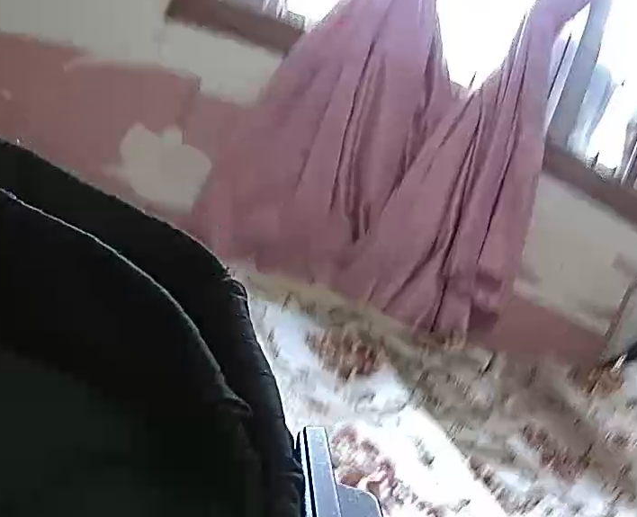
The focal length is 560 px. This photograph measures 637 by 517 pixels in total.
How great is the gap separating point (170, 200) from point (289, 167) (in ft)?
0.919

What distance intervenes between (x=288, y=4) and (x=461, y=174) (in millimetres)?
530

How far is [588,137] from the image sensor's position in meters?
1.198

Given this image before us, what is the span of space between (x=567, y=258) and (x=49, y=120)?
48.57 inches

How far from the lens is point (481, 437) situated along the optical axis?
843 mm

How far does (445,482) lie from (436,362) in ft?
1.161

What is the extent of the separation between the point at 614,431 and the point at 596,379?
15.1 cm

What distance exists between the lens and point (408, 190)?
1.105 m

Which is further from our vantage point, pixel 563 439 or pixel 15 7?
pixel 15 7

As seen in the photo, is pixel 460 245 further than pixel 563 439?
Yes

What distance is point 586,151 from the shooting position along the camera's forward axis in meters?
1.204

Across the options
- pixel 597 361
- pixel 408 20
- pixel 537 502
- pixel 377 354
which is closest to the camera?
pixel 537 502

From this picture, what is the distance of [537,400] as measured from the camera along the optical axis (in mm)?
1050

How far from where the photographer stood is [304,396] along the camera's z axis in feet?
2.468

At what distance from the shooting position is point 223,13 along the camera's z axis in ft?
3.635

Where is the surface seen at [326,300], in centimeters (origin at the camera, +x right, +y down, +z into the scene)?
(1.5, 8.3, 109.9)

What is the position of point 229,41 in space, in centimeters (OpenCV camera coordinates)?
(-18.1, -46.8, 112.0)

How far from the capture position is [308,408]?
71.3cm

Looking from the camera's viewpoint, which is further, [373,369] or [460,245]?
[460,245]

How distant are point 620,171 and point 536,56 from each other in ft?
1.167

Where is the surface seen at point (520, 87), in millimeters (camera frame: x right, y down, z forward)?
(433, -367, 1092)

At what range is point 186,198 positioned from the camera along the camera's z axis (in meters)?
1.185

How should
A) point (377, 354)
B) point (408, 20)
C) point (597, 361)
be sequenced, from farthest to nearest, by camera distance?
point (597, 361) → point (408, 20) → point (377, 354)
